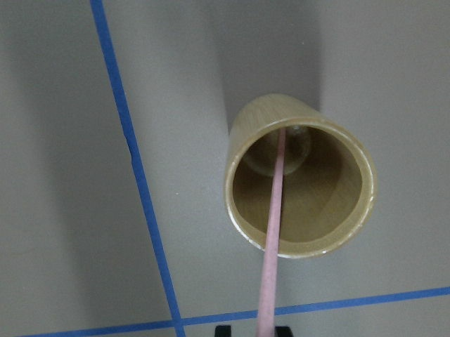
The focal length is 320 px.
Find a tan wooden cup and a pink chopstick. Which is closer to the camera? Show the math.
Tan wooden cup: at (344, 199), depth ≈ 18.2 cm
Pink chopstick: at (266, 309), depth ≈ 14.0 cm
Compare the depths: 14.0 < 18.2
Closer: pink chopstick
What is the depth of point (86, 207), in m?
0.320
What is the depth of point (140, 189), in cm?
31.3
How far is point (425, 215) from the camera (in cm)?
31.4
